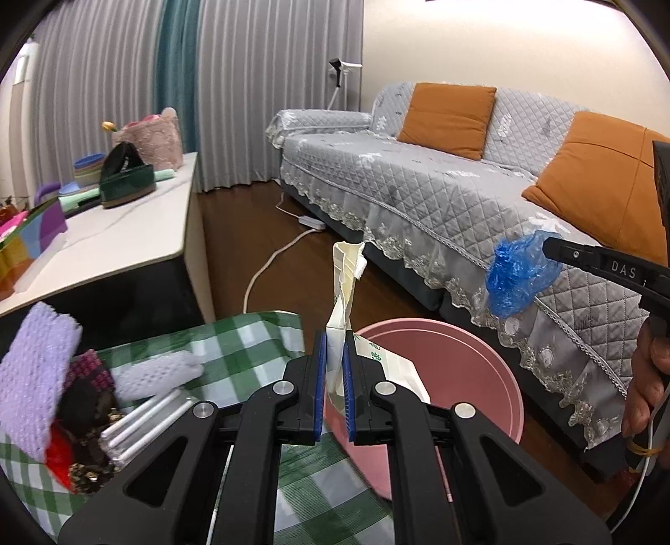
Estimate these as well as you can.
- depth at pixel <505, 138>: 855 mm
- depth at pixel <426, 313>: 752 mm
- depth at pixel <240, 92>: 1518 mm
